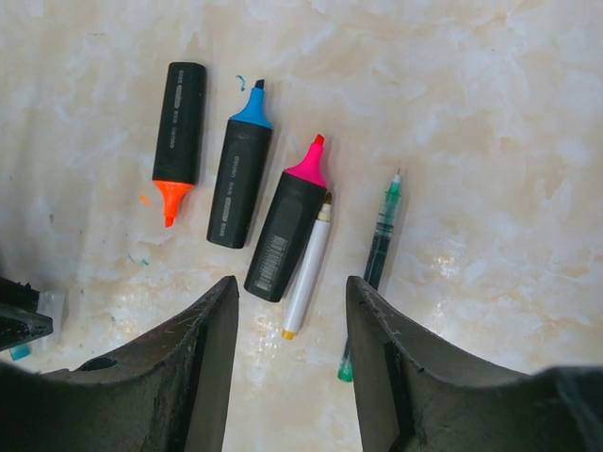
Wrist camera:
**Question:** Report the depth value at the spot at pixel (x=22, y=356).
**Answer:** 11.2 in

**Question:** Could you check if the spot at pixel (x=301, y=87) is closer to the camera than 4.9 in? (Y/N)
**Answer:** N

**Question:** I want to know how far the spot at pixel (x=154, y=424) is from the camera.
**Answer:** 2.4 in

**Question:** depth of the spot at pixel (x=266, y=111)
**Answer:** 9.8 in

